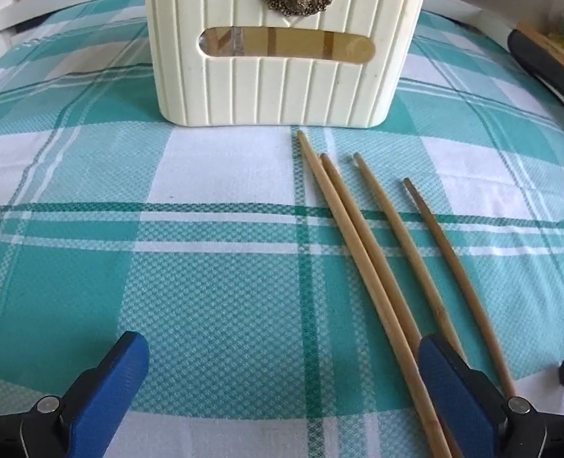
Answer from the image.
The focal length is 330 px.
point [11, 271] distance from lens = 4.8 inches
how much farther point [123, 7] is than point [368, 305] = 10.1 inches
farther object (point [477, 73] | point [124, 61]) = point [477, 73]
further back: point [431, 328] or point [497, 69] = point [497, 69]
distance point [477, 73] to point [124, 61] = 16.2 inches
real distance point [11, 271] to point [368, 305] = 6.9 inches
